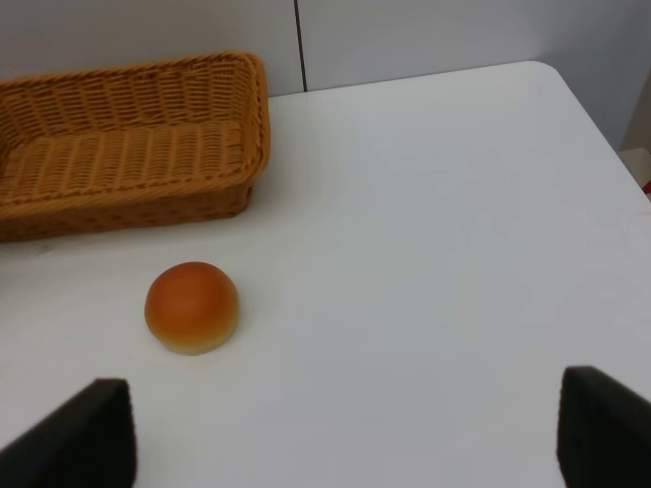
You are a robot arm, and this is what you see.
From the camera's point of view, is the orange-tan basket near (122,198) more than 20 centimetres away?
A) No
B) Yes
B

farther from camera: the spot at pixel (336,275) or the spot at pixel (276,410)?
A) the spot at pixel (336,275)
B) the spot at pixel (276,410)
A

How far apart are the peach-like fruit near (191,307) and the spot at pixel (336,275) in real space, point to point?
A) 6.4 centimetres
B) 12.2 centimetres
B

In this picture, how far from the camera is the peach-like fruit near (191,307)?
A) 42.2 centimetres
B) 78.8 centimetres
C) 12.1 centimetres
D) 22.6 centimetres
A

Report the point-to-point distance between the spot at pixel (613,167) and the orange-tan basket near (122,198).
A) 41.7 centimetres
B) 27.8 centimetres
A

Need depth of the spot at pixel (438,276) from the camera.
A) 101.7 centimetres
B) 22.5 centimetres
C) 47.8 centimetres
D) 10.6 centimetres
C

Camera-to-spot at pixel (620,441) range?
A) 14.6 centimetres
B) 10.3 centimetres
B

